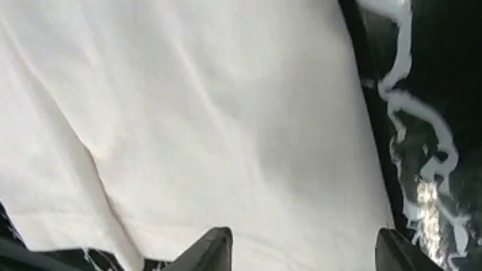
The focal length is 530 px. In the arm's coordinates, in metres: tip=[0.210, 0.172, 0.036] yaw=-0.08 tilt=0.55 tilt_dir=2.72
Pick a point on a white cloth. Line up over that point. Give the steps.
White cloth: pixel (111, 11)
Spot straight below the gripper: (336, 195)
Gap right in the picture ≈ -0.080 m
Gap up in the picture ≈ 0.043 m
Picture right, in the arm's axes = (cos(yaw), sin(yaw)) = (cos(-0.08), sin(-0.08)) = (0.997, -0.080)
Picture up, in the arm's axes = (-sin(yaw), cos(yaw)) = (0.080, 0.997)
Move = gap right × picture right + gap up × picture up = -0.080 × (0.997, -0.080) + 0.043 × (0.080, 0.997) = (-0.076, 0.049) m
Goal = tip + move = (0.210, 0.172) + (-0.076, 0.049) = (0.134, 0.221) m
Distance to move = √((-0.076)² + 0.049²) = 0.090 m
Already lined up (within 0.02 m)? 0.090 ≥ 0.02, so no
